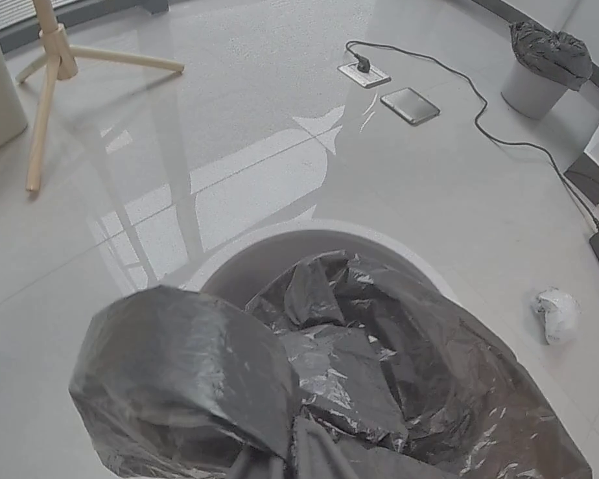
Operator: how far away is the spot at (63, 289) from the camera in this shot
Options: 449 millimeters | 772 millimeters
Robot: 449 millimeters
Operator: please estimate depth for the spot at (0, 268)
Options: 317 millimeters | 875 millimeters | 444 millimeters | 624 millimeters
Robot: 444 millimeters
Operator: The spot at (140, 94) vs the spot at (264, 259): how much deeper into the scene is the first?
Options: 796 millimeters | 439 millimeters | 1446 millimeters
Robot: 439 millimeters
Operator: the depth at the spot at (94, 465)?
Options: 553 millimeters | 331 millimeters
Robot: 331 millimeters
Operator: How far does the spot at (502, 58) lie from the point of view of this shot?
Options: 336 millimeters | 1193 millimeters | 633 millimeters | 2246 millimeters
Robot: 1193 millimeters
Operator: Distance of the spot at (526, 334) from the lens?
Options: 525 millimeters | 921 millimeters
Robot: 525 millimeters
